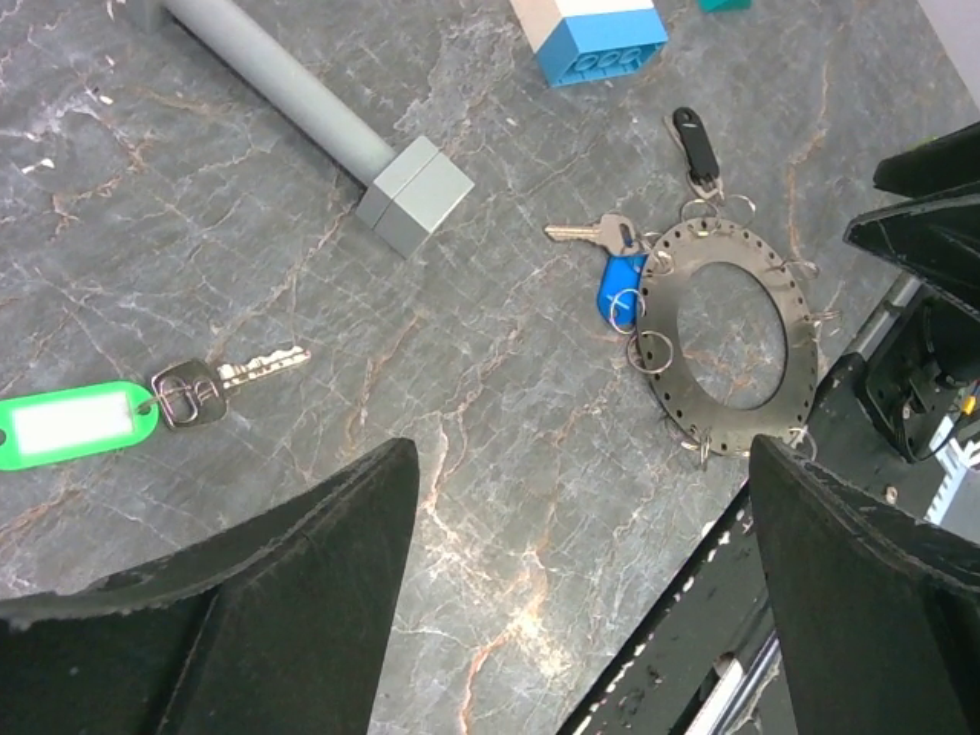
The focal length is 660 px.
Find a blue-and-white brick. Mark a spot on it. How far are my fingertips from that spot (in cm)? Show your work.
Where the fingertips would meet: at (580, 452), depth ≈ 14.9 cm
Blue-and-white brick: at (594, 37), depth ≈ 32.4 cm
Forward = object depth − fingertip depth = 32.4 − 14.9 = 17.5 cm
Right of the fingertips ≈ 0.5 cm
Down from the fingertips ≈ -18.2 cm
Distance = √(forward² + right² + down²) = √(17.5² + 0.5² + (-18.2)²) = 25.3 cm
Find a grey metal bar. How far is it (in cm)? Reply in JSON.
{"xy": [228, 31], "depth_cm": 24.0}
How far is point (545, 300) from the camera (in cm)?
31.6
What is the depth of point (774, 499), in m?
0.128
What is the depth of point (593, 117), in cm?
35.4
